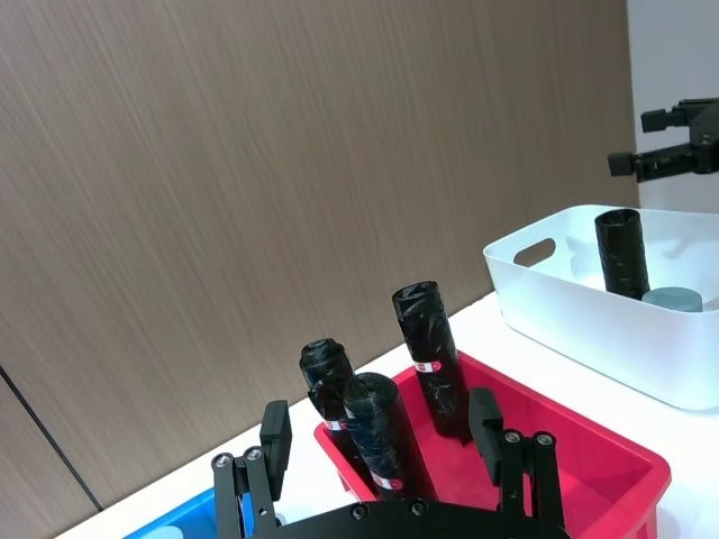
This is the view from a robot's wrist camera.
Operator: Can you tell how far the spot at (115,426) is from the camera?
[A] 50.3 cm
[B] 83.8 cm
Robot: A
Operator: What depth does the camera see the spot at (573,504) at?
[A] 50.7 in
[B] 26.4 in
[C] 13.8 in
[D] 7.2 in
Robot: C
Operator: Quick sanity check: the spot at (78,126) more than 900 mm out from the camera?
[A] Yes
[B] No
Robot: B
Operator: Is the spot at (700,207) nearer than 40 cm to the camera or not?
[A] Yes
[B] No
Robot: B
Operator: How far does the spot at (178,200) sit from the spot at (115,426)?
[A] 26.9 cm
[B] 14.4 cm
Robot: A
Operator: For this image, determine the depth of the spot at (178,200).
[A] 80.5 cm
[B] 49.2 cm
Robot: B
